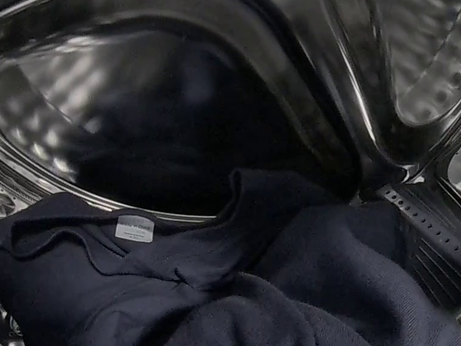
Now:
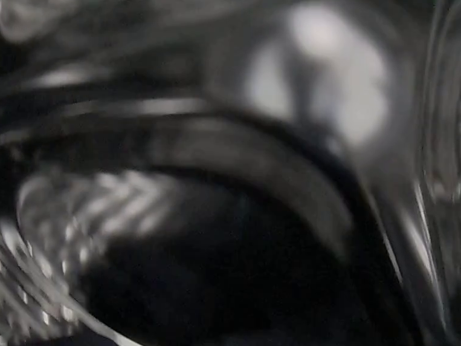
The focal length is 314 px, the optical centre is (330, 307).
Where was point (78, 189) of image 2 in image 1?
[39, 66]
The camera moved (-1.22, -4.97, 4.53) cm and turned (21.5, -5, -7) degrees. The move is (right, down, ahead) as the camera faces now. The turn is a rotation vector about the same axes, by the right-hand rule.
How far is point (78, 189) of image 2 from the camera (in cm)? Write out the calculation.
Same point in image 1: (39, 66)
Lens distortion: too large to triangulate
Depth by eye ≈ 14.3 cm
